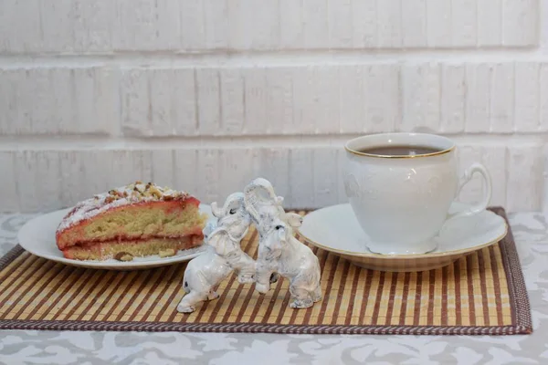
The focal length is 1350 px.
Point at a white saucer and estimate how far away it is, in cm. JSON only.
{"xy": [354, 250], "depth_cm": 100.7}
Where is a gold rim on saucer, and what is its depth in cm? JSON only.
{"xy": [405, 256], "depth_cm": 96.4}
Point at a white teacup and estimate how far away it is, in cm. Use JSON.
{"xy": [405, 190], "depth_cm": 96.8}
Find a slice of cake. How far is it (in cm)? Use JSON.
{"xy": [131, 224], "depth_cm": 102.5}
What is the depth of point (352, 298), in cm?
94.6
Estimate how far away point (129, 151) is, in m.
1.181
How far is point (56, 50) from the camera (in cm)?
116.4
